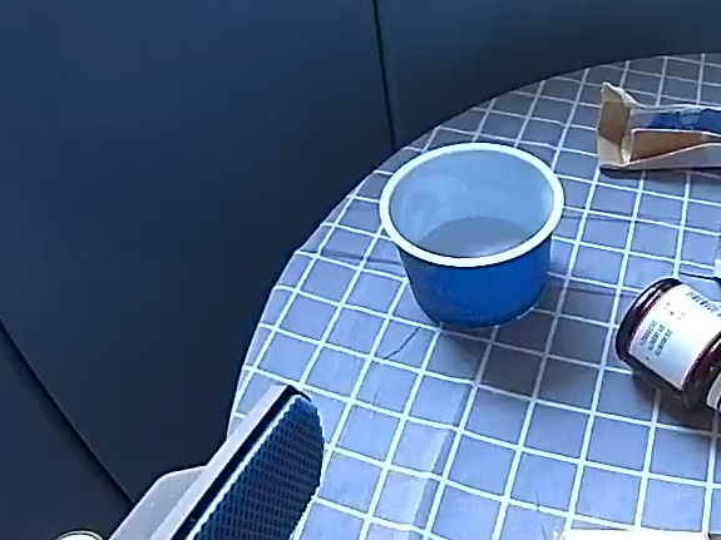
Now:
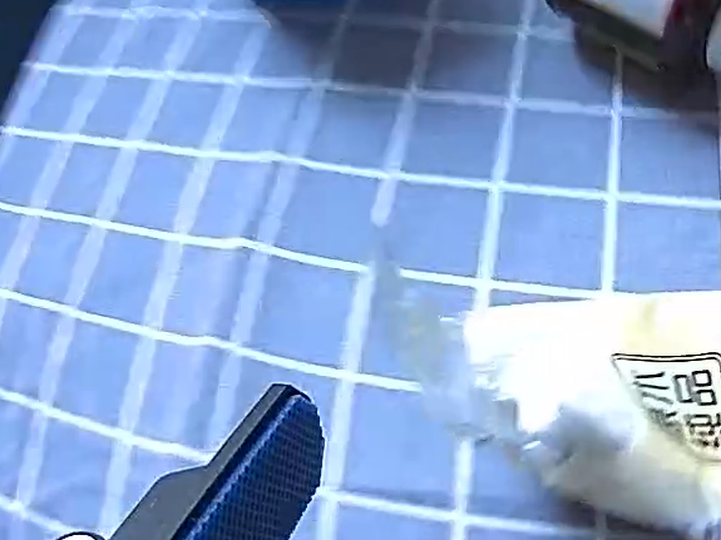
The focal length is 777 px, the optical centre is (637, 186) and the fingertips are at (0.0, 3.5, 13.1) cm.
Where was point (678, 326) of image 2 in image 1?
out of view
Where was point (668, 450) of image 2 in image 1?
out of view
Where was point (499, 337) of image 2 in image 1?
out of view
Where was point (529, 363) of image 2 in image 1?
out of view
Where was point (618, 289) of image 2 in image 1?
[643, 526]
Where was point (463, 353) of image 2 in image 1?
out of view
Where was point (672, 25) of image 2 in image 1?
[688, 383]
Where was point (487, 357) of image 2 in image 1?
out of view
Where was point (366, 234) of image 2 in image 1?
[504, 481]
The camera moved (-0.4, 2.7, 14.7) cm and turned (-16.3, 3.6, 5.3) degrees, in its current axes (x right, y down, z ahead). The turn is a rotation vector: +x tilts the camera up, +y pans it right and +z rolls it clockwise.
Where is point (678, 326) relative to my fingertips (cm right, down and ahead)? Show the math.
In image 1: out of view, so can't triangulate
Depth ≈ 14.3 cm
Right of the camera = (x − centre x) × depth / focal length = (678 − 637) × 14.3 / 777 = 0.8 cm
Down from the camera = (y − centre y) × depth / focal length = (326 − 186) × 14.3 / 777 = 2.6 cm
From the fingertips = (right, down, depth) − fingertips = (0.8, 2.6, 14.3) − (0.0, 3.5, 13.1) = (0.8, -0.9, 1.2) cm
Between the fingers? maybe
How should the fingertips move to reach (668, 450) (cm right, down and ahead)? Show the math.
In image 1: out of view, so can't triangulate
Depth ≈ 11.2 cm
Right of the camera ≈ 0.5 cm
Down from the camera ≈ 4.0 cm
From the fingertips = (right, down, depth) − fingertips = (0.5, 4.0, 11.2) − (0.0, 3.5, 13.1) = (0.5, 0.5, -1.9) cm
Between the fingers? yes
